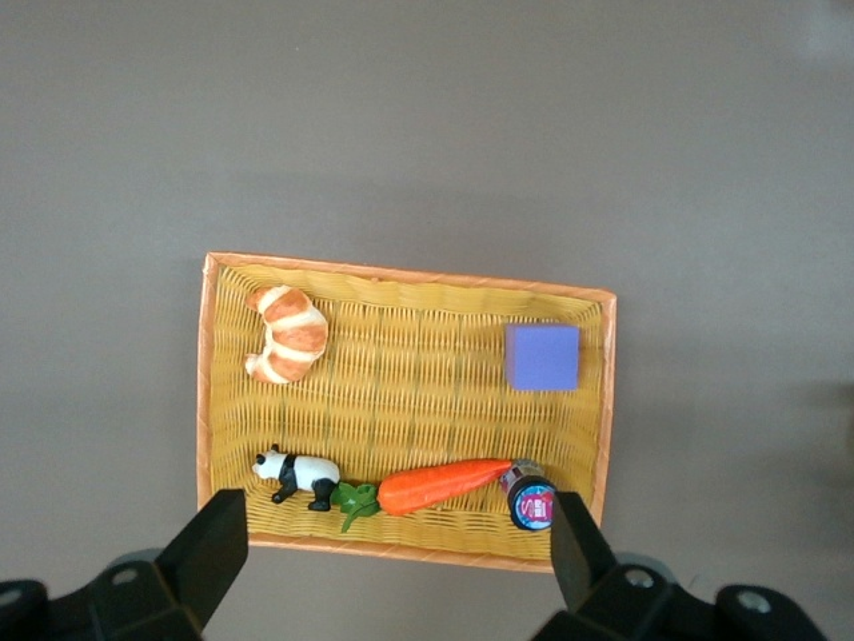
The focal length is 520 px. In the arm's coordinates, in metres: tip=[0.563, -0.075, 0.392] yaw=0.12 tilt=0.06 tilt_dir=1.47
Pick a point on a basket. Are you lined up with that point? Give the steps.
Basket: at (404, 393)
Where the gripper would land: (418, 372)
Offset right in the image ≈ -0.015 m
Offset up in the image ≈ -0.023 m
Image right, in the arm's axes = (cos(yaw), sin(yaw)) = (cos(0.12), sin(0.12)) = (0.993, 0.120)
Image up, in the arm's axes = (-sin(yaw), cos(yaw)) = (-0.120, 0.993)
Move = offset right × image right + offset up × image up = -0.015 × (0.993, 0.120) + (-0.023) × (-0.120, 0.993) = (-0.012, -0.025) m
Goal = tip + move = (0.563, -0.075) + (-0.012, -0.025) = (0.551, -0.100) m
Distance to move = √((-0.012)² + (-0.025)²) = 0.028 m
Lined up (within 0.02 m)? 0.028 ≥ 0.02, so no
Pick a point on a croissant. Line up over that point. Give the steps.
Croissant: at (295, 326)
Where the gripper would land: (418, 372)
Offset right in the image ≈ -0.118 m
Offset up in the image ≈ 0.052 m
Image right, in the arm's axes = (cos(yaw), sin(yaw)) = (cos(0.12), sin(0.12)) = (0.993, 0.120)
Image up, in the arm's axes = (-sin(yaw), cos(yaw)) = (-0.120, 0.993)
Move = offset right × image right + offset up × image up = -0.118 × (0.993, 0.120) + 0.052 × (-0.120, 0.993) = (-0.123, 0.037) m
Goal = tip + move = (0.563, -0.075) + (-0.123, 0.037) = (0.440, -0.038) m
Distance to move = √((-0.123)² + 0.037²) = 0.128 m
Already lined up (within 0.02 m)? 0.128 ≥ 0.02, so no
